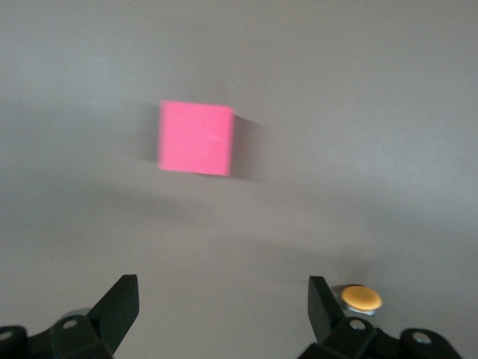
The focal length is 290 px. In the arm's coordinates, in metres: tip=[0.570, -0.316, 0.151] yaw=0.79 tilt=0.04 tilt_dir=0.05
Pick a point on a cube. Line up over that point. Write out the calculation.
Cube: pixel (196, 138)
Where the gripper would land: (227, 222)
Error right in the picture ≈ -0.023 m
Error up in the picture ≈ 0.090 m
Picture right, in the arm's axes = (cos(yaw), sin(yaw)) = (cos(0.79), sin(0.79)) = (0.704, 0.710)
Picture up, in the arm's axes = (-sin(yaw), cos(yaw)) = (-0.710, 0.704)
Move = error right × picture right + error up × picture up = -0.023 × (0.704, 0.710) + 0.090 × (-0.710, 0.704) = (-0.080, 0.047) m
Goal = tip + move = (0.570, -0.316) + (-0.080, 0.047) = (0.490, -0.269) m
Length of the move = √((-0.080)² + 0.047²) = 0.093 m
Lined up before the move (within 0.02 m)? 0.093 ≥ 0.02, so no
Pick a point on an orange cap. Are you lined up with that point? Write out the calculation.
Orange cap: pixel (361, 298)
Where the gripper would land: (227, 222)
Error right in the picture ≈ 0.146 m
Error up in the picture ≈ -0.085 m
Picture right, in the arm's axes = (cos(yaw), sin(yaw)) = (cos(0.79), sin(0.79)) = (0.704, 0.710)
Picture up, in the arm's axes = (-sin(yaw), cos(yaw)) = (-0.710, 0.704)
Move = error right × picture right + error up × picture up = 0.146 × (0.704, 0.710) + (-0.085) × (-0.710, 0.704) = (0.163, 0.044) m
Goal = tip + move = (0.570, -0.316) + (0.163, 0.044) = (0.733, -0.272) m
Length of the move = √(0.163² + 0.044²) = 0.169 m
Lined up (within 0.02 m)? 0.169 ≥ 0.02, so no
